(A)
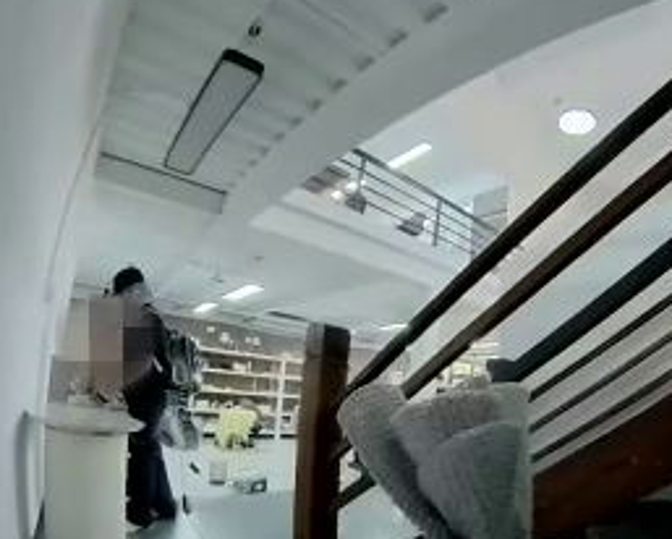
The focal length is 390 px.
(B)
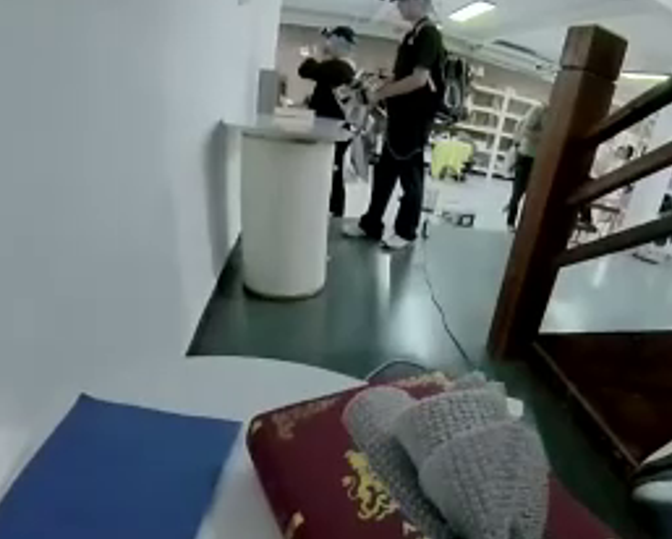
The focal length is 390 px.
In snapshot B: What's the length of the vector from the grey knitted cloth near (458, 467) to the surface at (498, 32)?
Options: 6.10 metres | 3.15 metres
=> 6.10 metres
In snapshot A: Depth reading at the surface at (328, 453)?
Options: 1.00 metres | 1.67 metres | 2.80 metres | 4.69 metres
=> 1.67 metres
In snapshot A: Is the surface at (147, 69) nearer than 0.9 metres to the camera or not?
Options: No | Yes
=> No
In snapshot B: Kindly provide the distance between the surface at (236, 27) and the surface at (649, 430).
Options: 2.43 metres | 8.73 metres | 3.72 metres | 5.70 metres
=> 2.43 metres
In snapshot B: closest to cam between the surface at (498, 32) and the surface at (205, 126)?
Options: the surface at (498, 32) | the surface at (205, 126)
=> the surface at (205, 126)
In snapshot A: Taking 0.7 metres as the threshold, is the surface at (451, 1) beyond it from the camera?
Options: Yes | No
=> Yes
